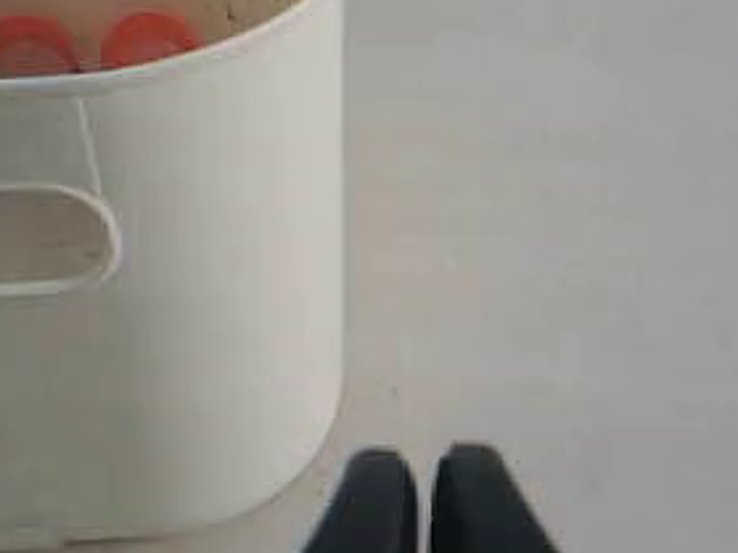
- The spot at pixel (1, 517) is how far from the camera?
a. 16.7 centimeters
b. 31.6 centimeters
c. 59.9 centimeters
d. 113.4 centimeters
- b.
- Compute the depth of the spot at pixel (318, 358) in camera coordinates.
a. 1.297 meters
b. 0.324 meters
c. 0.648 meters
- b.
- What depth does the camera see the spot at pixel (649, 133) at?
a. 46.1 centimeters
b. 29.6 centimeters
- a.
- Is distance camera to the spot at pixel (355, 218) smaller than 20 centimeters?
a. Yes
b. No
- b.
